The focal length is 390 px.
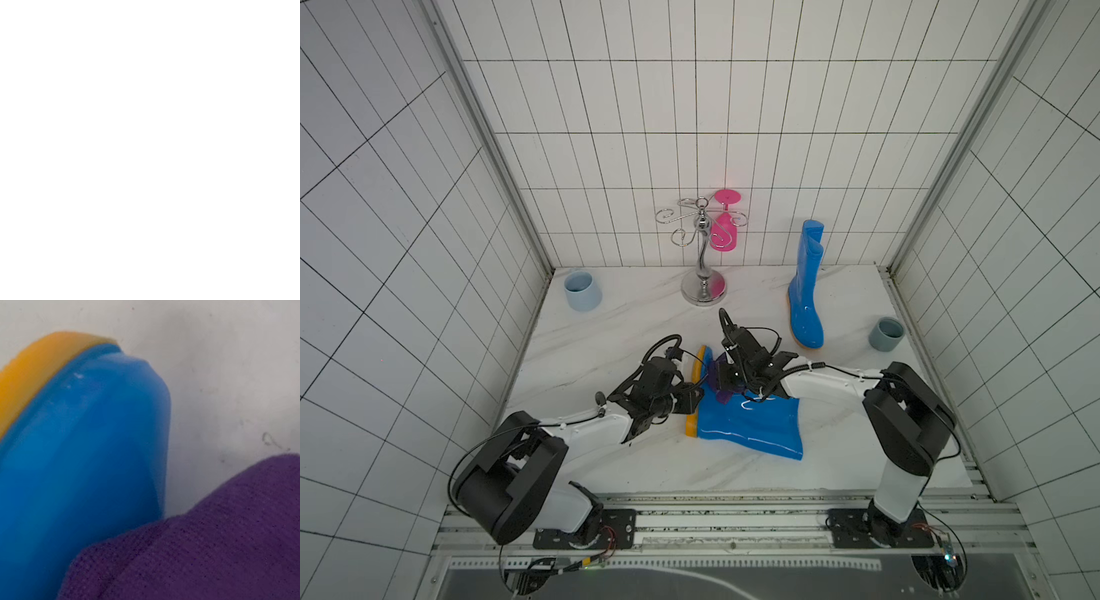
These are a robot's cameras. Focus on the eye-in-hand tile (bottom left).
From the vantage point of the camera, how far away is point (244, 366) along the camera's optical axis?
0.483 feet

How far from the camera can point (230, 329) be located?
15.2 centimetres

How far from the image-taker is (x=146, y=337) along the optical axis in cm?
16.2

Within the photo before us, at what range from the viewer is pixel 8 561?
0.08 m

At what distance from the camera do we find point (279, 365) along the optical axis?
0.471 ft

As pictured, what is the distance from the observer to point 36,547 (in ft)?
0.28

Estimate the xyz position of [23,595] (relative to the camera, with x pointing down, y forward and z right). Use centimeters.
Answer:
(3.3, 8.7, -3.0)

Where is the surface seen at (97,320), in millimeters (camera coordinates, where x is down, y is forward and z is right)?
(-50, 171, -23)

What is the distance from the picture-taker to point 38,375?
9.0cm

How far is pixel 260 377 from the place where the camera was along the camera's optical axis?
0.474 feet

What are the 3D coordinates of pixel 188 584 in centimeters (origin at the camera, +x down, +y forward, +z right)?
(2.9, 8.7, 0.9)

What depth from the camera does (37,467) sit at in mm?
85
